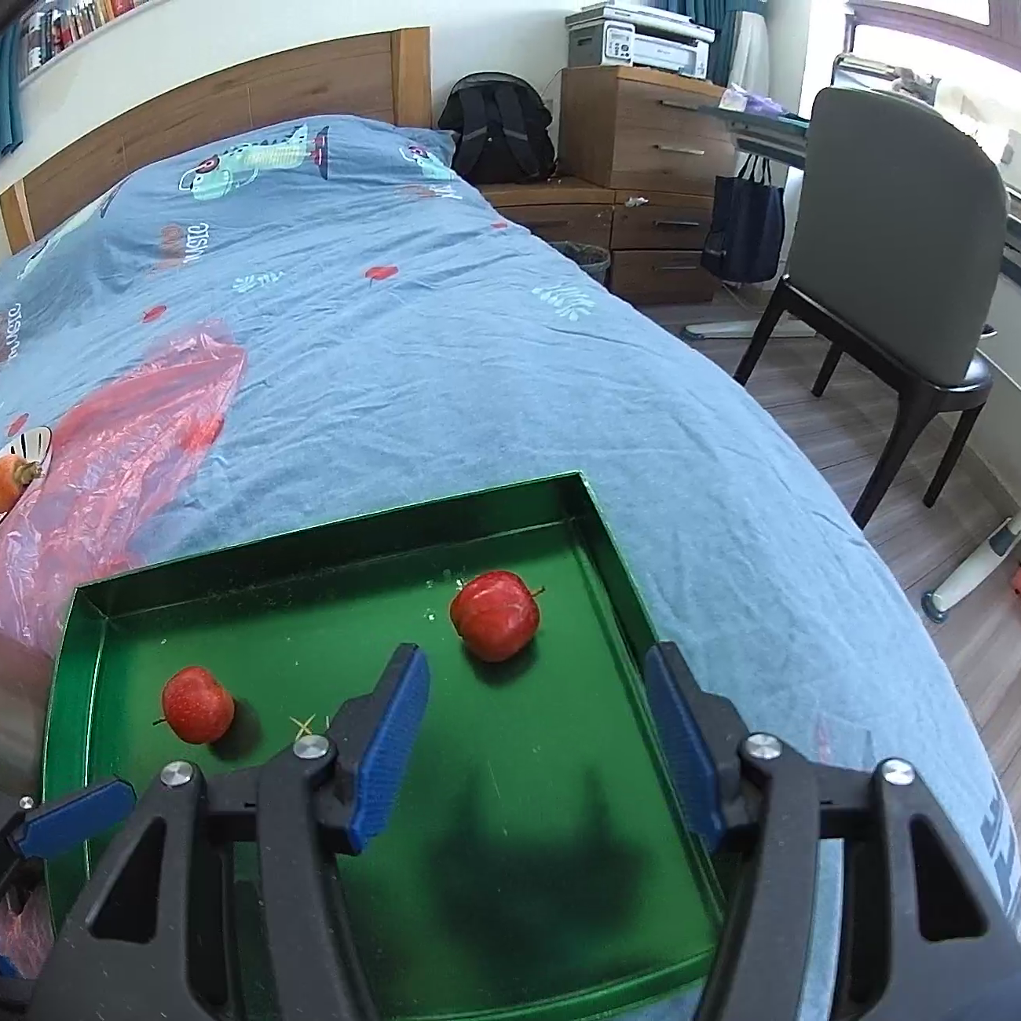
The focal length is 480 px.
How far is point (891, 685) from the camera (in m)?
0.17
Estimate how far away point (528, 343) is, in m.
0.36
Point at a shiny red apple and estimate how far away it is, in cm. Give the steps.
Pixel: (495, 618)
Edge pixels: (465, 585), (525, 645)
Size in pixels = sqrt((525 - 465)^2 + (645 - 585)^2) = 85 px
Actual size: about 3.3 cm
Depth = focal length * actual size / size in pixels = 480 * 3.3 / 85 = 18.6 cm
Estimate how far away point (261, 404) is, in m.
0.31
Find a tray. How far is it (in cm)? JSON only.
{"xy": [535, 877], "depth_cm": 14.1}
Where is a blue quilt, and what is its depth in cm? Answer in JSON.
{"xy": [430, 353], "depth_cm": 35.2}
